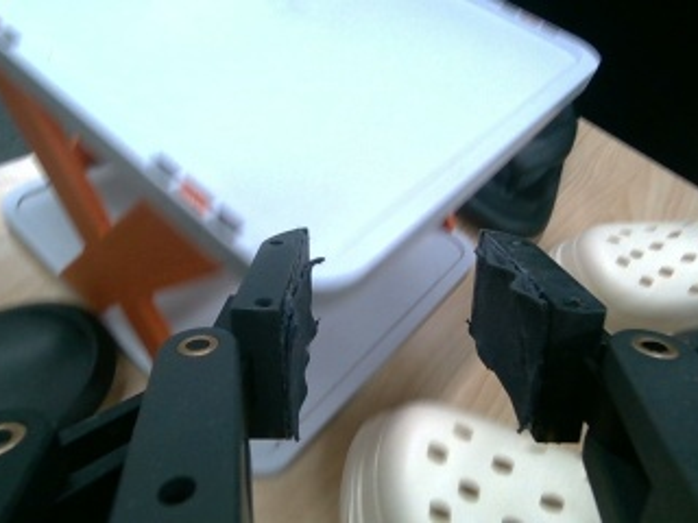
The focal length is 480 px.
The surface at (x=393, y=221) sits 14.1 cm from the camera.
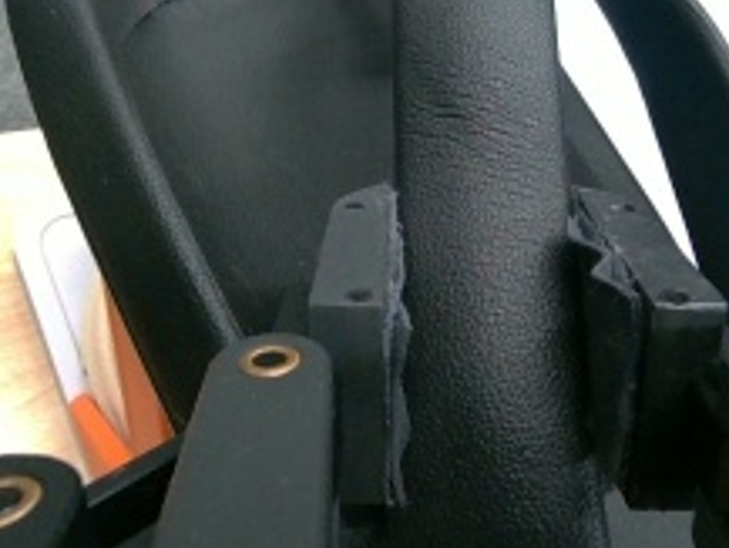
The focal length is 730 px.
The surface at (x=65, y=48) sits 10.5 cm from the camera.
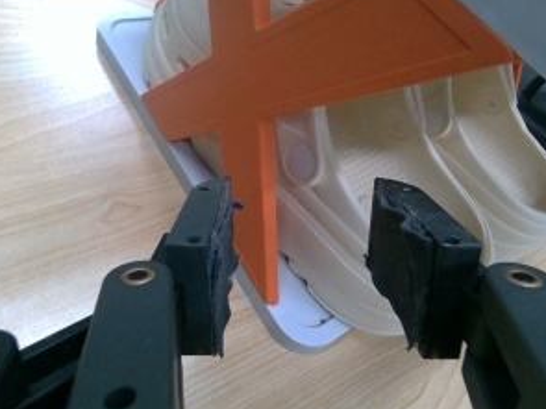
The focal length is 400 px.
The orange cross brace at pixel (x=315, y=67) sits 12.5 cm from the camera.
